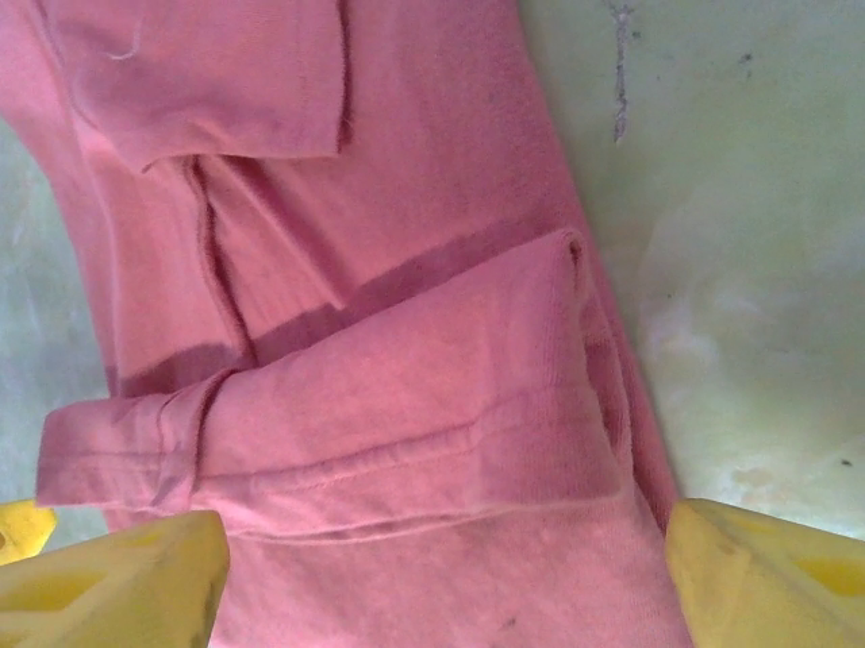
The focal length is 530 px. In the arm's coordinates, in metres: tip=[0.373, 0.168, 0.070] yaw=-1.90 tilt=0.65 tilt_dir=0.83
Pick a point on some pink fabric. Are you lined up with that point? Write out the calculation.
Pink fabric: pixel (368, 357)
Where the gripper would land, going straight down: (499, 485)
Error right in the image ≈ -0.046 m
Error up in the image ≈ 0.019 m
Image right, in the arm's axes = (cos(yaw), sin(yaw)) = (cos(-1.90), sin(-1.90)) = (-0.323, -0.946)
Image up, in the arm's axes = (-sin(yaw), cos(yaw)) = (0.946, -0.323)
Move = error right * image right + error up * image up = -0.046 * (-0.323, -0.946) + 0.019 * (0.946, -0.323) = (0.033, 0.037) m
New position = tip + move = (0.373, 0.168) + (0.033, 0.037) = (0.406, 0.205) m
Distance to move = sqrt(0.033^2 + 0.037^2) = 0.050 m
Lined up (within 0.02 m)? 0.050 >= 0.02, so no
